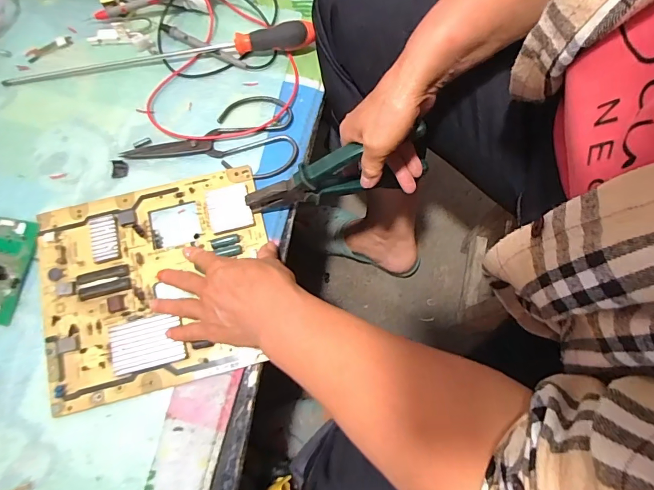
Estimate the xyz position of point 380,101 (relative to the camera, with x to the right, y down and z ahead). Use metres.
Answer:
(0.047, -0.125, 0.351)

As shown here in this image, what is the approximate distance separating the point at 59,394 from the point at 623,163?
492 mm

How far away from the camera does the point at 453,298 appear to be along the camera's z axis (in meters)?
0.73

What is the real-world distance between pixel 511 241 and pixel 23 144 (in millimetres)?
543

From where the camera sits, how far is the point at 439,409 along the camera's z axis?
0.22 m

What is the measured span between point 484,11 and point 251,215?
28.7cm

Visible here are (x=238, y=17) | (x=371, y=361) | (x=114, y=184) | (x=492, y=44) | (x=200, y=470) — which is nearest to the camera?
(x=371, y=361)

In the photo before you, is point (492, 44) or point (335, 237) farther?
point (335, 237)

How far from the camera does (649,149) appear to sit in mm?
180

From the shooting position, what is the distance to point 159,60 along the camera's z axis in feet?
1.67

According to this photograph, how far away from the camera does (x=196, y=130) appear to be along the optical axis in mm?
480

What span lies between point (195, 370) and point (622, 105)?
40.3 cm

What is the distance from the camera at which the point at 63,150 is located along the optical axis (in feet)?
1.57

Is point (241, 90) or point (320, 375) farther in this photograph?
point (241, 90)

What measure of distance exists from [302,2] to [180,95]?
0.22 metres

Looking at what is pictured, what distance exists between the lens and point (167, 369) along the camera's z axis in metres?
0.41

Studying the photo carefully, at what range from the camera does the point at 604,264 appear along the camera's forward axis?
176 millimetres

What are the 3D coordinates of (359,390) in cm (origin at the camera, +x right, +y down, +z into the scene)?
(2.0, 9.1, 25.0)

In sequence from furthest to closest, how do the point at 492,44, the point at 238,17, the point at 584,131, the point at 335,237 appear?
1. the point at 335,237
2. the point at 238,17
3. the point at 492,44
4. the point at 584,131

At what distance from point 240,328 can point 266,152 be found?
0.23 metres

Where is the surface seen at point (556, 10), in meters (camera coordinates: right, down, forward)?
(0.127, -0.130, 0.223)

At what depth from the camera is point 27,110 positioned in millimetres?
493

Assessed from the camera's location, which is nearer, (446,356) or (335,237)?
(446,356)
